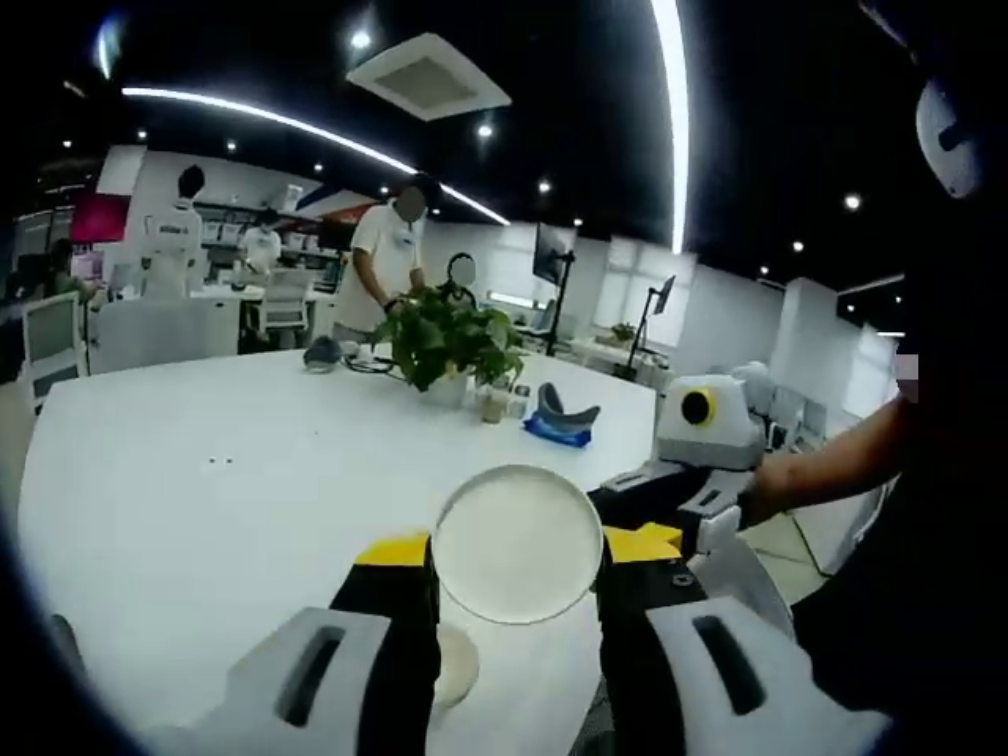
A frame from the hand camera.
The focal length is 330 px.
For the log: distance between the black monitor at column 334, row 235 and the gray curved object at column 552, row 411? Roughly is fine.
roughly 388 cm
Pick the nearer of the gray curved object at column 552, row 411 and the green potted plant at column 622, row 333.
the gray curved object
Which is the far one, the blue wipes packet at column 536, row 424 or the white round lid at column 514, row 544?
the blue wipes packet
